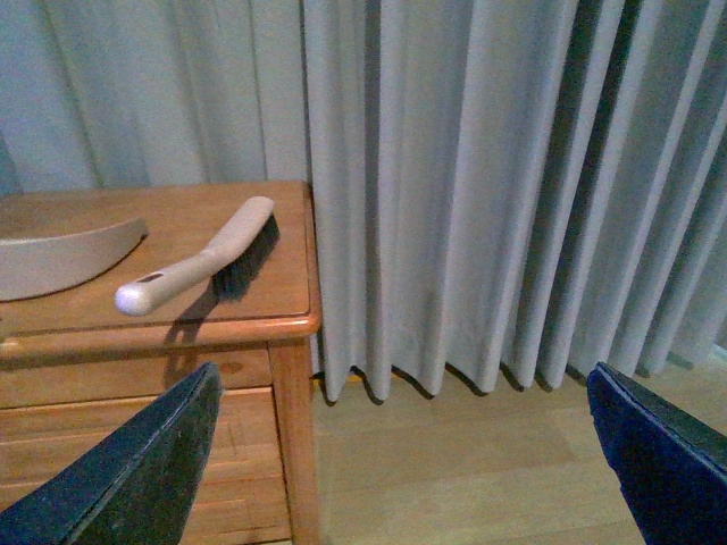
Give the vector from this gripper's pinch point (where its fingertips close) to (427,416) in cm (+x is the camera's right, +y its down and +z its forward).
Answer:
(14.0, 29.6, 94.1)

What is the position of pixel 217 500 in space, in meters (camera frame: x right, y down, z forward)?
(-0.187, 0.285, 0.576)

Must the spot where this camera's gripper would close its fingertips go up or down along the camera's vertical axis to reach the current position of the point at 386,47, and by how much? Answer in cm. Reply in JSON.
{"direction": "up", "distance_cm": 35.2}

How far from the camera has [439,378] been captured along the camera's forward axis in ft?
3.39

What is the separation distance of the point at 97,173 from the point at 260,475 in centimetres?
58.0

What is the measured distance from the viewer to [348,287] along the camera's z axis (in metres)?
0.90

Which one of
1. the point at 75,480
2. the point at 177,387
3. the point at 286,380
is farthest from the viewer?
the point at 286,380

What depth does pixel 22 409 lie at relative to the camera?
0.47 meters

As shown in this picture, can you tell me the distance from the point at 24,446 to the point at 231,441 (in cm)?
22.3

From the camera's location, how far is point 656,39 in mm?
709

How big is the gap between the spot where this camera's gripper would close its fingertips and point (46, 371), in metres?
0.48

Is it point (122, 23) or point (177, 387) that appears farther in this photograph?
point (122, 23)

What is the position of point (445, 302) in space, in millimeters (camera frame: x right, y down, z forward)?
(167, 50, 919)

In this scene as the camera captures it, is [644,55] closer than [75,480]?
No

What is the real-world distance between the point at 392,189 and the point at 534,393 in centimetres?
65.2

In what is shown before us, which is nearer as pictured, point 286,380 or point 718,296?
point 286,380

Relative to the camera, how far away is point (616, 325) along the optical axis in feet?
3.31

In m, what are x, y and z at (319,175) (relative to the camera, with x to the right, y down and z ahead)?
(-0.072, -0.168, 0.742)

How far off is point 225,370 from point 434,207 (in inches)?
20.48

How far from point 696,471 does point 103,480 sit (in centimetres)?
9.1

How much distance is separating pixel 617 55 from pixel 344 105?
1.449ft

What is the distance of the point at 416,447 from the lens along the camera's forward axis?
96.6 cm

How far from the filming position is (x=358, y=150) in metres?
0.76

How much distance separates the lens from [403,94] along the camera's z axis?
0.69 meters

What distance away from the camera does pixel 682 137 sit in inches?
31.83

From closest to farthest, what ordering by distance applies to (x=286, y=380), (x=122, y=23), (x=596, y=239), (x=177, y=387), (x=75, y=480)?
(x=75, y=480)
(x=177, y=387)
(x=286, y=380)
(x=122, y=23)
(x=596, y=239)

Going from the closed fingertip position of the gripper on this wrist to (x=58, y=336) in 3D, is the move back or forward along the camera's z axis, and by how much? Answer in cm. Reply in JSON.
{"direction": "forward", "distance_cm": 32.1}
